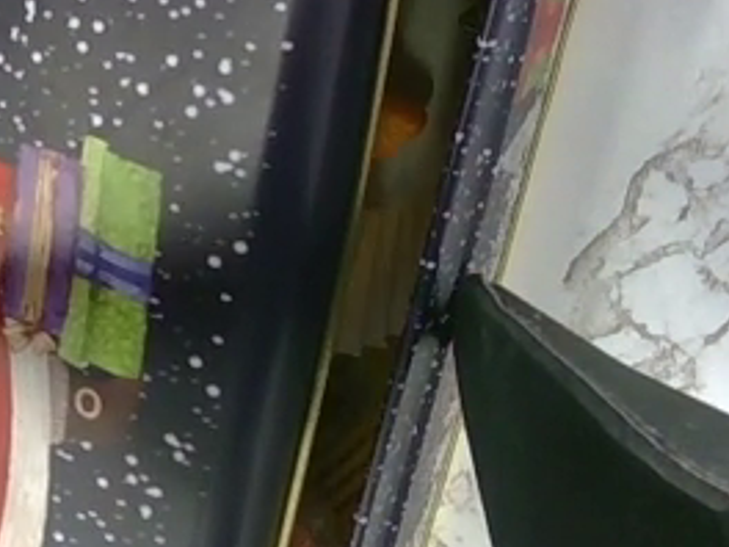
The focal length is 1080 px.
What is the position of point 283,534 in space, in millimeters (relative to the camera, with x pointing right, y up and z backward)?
(-11, -34, -147)

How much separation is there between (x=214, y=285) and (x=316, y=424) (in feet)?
0.091

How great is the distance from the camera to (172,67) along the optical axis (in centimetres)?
12.8

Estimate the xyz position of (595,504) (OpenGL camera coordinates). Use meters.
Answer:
(0.020, -0.020, -0.102)

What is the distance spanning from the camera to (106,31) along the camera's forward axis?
0.429 ft

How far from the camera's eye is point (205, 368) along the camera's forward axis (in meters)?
0.138

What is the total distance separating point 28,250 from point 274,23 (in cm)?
5.0

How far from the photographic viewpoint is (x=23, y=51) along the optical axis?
13.6cm

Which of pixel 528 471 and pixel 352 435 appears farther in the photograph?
pixel 352 435

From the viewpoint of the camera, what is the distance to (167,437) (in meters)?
0.143

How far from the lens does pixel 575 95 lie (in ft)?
0.607

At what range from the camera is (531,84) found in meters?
0.158

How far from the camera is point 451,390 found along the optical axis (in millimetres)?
179

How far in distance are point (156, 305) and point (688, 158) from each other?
0.305 ft

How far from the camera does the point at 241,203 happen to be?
0.423 feet

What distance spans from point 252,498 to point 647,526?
0.064m

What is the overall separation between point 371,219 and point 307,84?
0.026 meters

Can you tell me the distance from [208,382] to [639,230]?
0.085 meters

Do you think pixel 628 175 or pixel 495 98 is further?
pixel 628 175

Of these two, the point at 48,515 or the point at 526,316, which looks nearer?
the point at 526,316

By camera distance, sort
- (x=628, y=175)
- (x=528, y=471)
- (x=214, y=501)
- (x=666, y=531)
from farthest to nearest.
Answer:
1. (x=628, y=175)
2. (x=214, y=501)
3. (x=528, y=471)
4. (x=666, y=531)

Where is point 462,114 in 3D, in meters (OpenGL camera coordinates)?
(0.012, 0.020, -0.138)

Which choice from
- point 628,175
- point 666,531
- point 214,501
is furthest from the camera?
point 628,175
